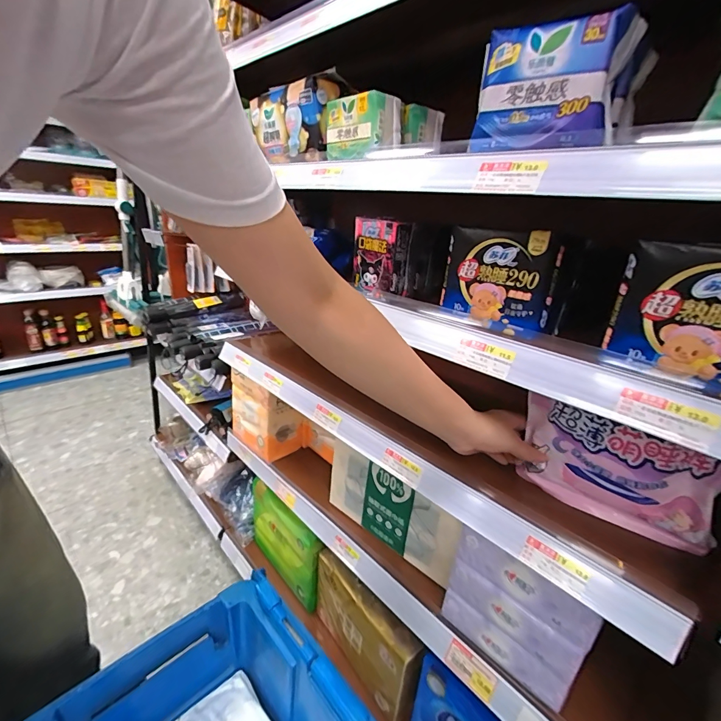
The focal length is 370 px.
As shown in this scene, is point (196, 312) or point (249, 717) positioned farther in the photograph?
point (196, 312)

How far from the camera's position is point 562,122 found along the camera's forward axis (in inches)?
12.58

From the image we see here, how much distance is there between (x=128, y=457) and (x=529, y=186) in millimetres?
1838

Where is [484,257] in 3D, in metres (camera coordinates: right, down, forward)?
(0.140, -0.117, 0.420)

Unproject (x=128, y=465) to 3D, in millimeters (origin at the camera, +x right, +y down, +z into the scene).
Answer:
(-994, 451, 1593)

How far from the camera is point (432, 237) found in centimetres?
55.3

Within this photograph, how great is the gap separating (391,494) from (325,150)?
0.555 m

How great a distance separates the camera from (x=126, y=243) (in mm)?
1279

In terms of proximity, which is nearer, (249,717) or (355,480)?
(249,717)

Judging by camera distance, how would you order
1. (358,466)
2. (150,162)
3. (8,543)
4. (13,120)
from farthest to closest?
1. (358,466)
2. (8,543)
3. (150,162)
4. (13,120)

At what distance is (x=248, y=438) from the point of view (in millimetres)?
908

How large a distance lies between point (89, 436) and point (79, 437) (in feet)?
0.128

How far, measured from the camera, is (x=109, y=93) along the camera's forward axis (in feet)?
0.673

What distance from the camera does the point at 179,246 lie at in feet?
4.145

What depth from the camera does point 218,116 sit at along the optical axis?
230mm

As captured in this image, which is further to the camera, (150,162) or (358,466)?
(358,466)

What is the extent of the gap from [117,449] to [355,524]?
141.4 cm

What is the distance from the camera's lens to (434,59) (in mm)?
612

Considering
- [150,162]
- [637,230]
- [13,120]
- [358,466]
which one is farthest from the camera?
[358,466]

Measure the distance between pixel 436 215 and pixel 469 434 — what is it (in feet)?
1.078

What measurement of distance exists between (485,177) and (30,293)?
2.571m

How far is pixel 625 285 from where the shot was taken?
12.85 inches

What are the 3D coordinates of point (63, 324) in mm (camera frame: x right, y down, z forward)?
(-1741, -208, 2173)
